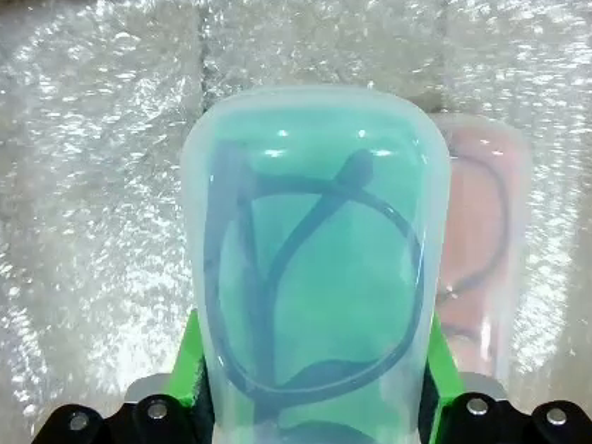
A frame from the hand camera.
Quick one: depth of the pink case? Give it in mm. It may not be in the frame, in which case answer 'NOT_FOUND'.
194
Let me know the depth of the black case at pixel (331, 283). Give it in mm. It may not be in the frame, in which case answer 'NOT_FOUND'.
NOT_FOUND
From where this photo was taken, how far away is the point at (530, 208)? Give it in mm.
203
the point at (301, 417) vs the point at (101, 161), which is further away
point at (101, 161)
